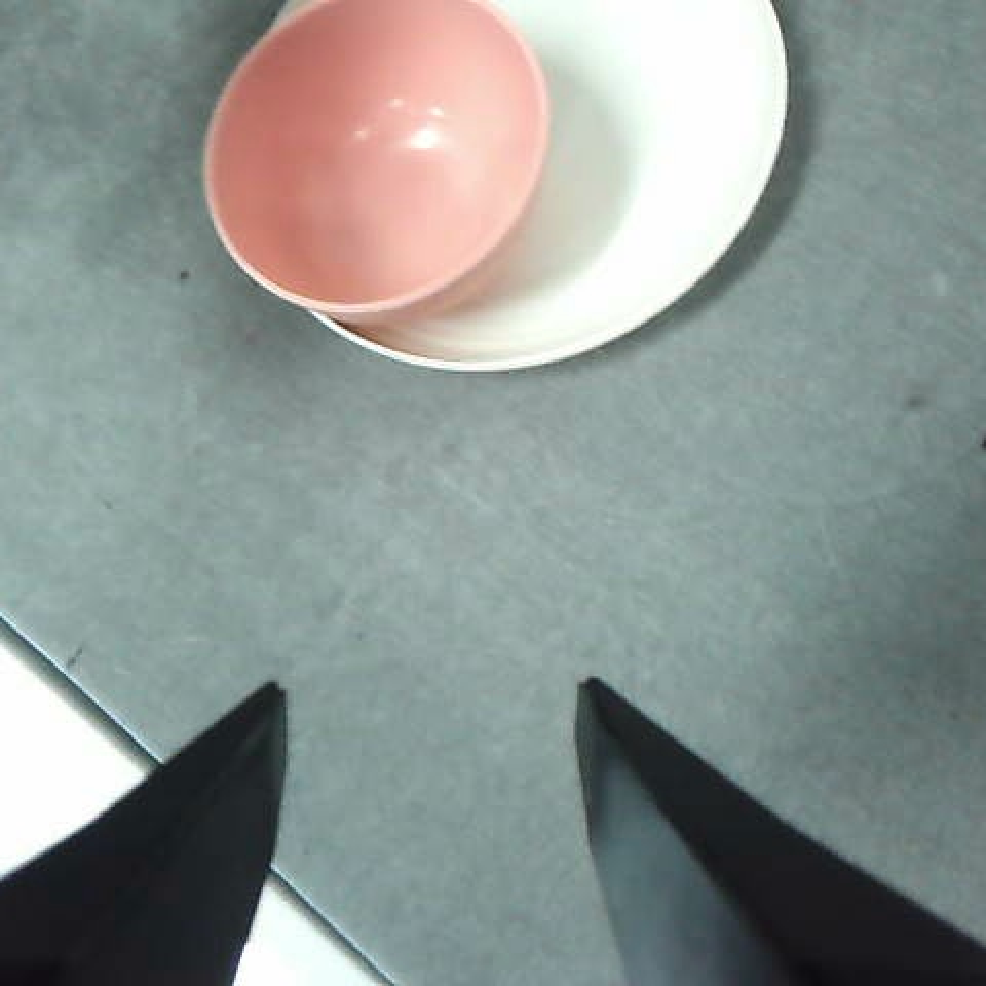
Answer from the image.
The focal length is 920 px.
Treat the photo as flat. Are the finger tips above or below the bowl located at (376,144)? below
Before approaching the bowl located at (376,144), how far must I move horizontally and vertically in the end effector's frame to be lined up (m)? 0.020 to the left, then 0.067 up
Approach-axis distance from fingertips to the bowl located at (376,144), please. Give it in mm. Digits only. 281
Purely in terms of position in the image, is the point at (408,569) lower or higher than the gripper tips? higher
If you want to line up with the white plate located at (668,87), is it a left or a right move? right
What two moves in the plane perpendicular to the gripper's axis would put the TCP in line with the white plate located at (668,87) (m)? 0.088 to the right, then 0.087 up
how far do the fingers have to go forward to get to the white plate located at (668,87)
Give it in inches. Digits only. 10.5
